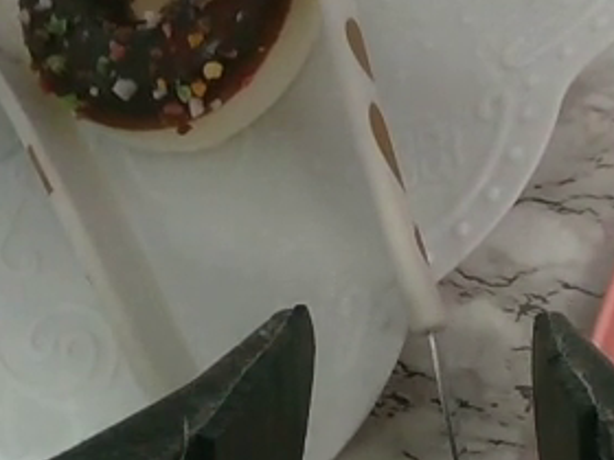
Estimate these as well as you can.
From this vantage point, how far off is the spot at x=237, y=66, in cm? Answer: I'd estimate 18 centimeters.
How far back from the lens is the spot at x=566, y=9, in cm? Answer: Close to 19 centimeters.
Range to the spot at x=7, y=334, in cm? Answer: Looks like 22 centimeters.
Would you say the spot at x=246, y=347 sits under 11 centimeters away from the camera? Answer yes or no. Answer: No.
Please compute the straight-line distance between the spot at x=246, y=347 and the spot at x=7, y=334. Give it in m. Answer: About 0.10 meters, straight-line.
